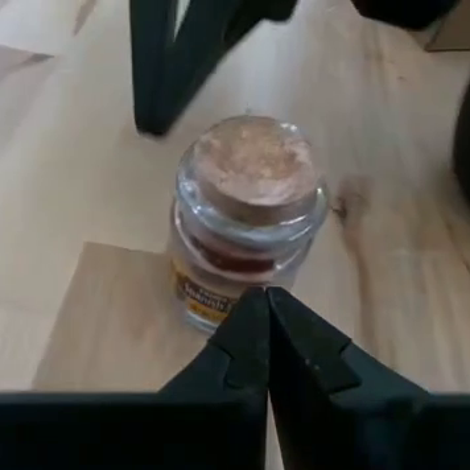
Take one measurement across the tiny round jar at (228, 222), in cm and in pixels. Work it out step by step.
True span ≈ 3.8 cm
Endpoints: (171, 221), (318, 226)
Apparent span = √((318 - 171)² + (226 - 221)²) = 147 px
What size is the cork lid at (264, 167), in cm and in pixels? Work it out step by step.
True span ≈ 3.0 cm
Endpoints: (200, 189), (309, 153)
Apparent span = √((309 - 200)² + (189 - 153)²) = 115 px
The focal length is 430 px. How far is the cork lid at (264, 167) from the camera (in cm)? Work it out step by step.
Distance = focal length · true span / apparent span = 430 · 3.0 / 115 = 11.2 cm
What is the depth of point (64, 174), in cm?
16.6
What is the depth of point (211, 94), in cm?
20.8
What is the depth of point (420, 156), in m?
0.205
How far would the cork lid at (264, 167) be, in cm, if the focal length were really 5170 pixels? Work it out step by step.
Distance = focal length · true span / apparent span = 5170 · 3.0 / 115 = 134.9 cm
